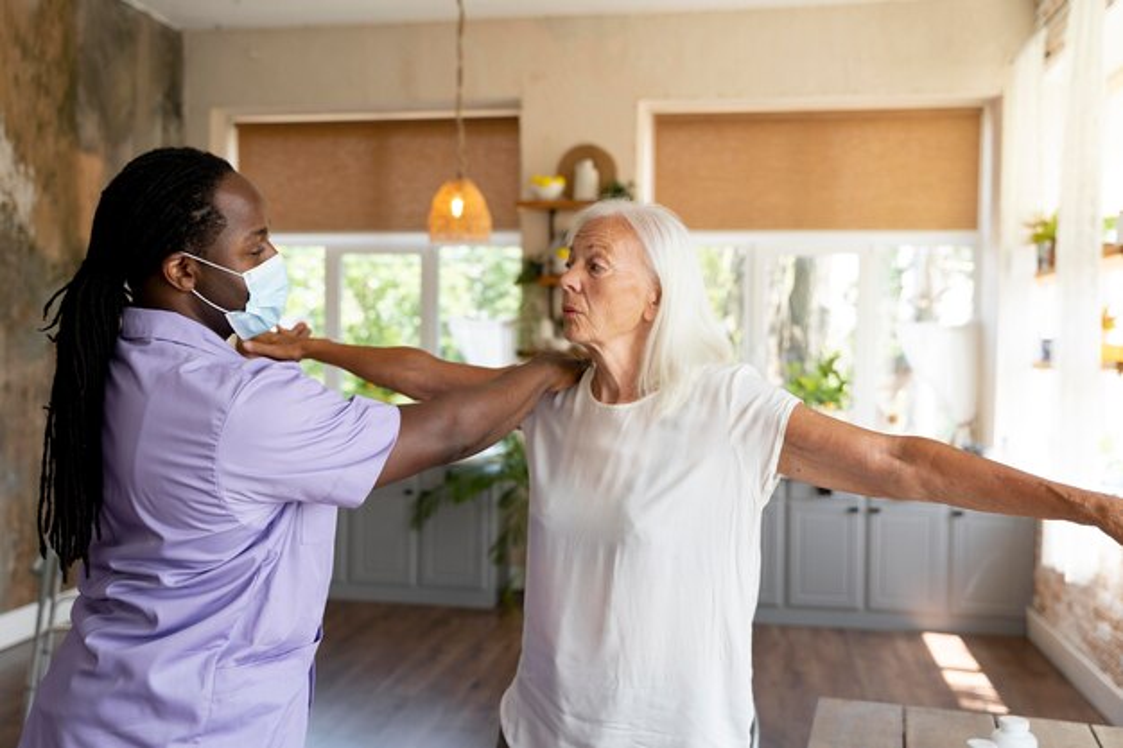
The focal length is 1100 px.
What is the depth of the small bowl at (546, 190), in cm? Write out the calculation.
Endpoints: (531, 188), (565, 188)
Physical size ≈ 17.7 cm
Apparent size = 565 − 531 = 34 px
Distance from the camera = focal length × physical size ÷ apparent size = 1100 × 17.7 ÷ 34 = 572.6 cm
